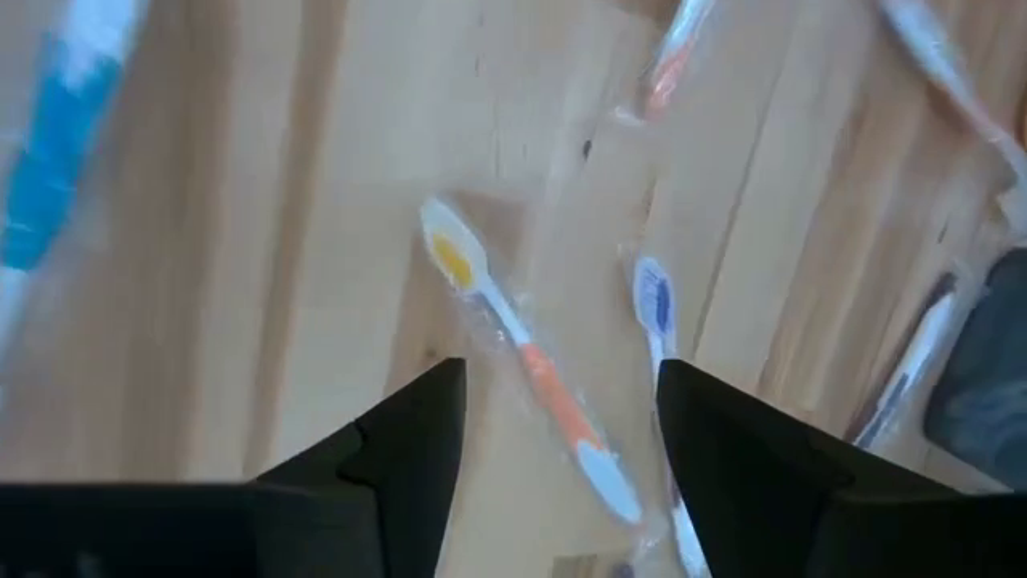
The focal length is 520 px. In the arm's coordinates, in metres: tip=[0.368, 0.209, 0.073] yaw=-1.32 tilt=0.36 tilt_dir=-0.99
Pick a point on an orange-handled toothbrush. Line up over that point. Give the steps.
Orange-handled toothbrush: at (557, 400)
Where the gripper would land: (463, 288)
Offset right in the image: about 0.039 m
Offset up in the image: about -0.051 m
Image right, in the arm's axes = (cos(yaw), sin(yaw)) = (cos(-1.32), sin(-1.32)) = (0.248, -0.969)
Image up, in the arm's axes = (-sin(yaw), cos(yaw)) = (0.969, 0.248)
Move = offset right * image right + offset up * image up = 0.039 * (0.248, -0.969) + (-0.051) * (0.969, 0.248) = (-0.040, -0.050) m
Goal = tip + move = (0.368, 0.209) + (-0.040, -0.050) = (0.328, 0.159) m
Distance to move = sqrt((-0.040)^2 + (-0.050)^2) = 0.064 m
Lined up to begin with (within 0.02 m)? 0.064 >= 0.02, so no
